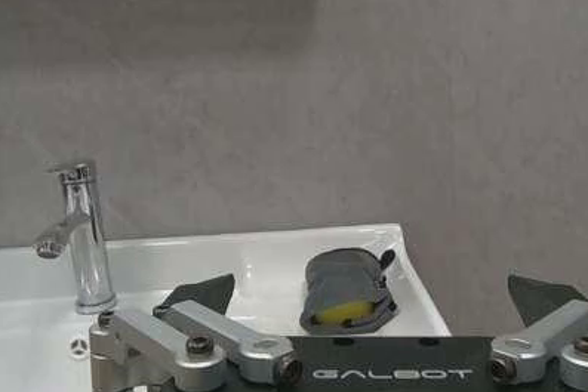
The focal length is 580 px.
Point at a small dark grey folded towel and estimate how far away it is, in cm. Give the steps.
Position in the image: (347, 292)
Opposite edges: (305, 290), (390, 290)
Apparent size = 390 - 305 = 85 px
Real size ≈ 9.7 cm
Depth = focal length · real size / apparent size = 580 · 9.7 / 85 = 66.2 cm
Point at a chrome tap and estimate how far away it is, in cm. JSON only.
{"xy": [83, 235], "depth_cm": 70.4}
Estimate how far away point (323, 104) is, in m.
0.800
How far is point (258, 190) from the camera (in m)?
0.805
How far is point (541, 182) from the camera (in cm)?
83.8
